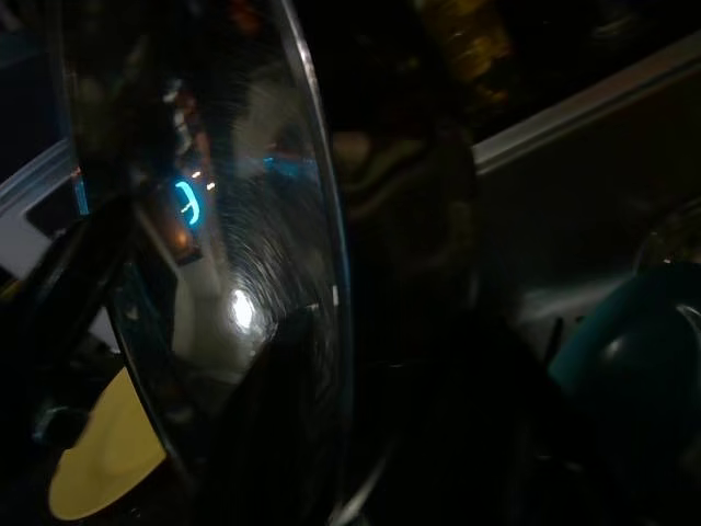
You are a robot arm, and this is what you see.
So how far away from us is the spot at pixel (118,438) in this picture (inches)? Approx. 15.9 inches.
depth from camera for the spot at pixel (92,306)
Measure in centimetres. Approx. 16.2 centimetres.
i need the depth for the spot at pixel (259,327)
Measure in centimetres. Approx. 16.3 centimetres.
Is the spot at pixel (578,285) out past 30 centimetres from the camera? Yes.
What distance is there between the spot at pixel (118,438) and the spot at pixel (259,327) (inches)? Approx. 13.0 inches.
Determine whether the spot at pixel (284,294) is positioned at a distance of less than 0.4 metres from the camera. Yes.
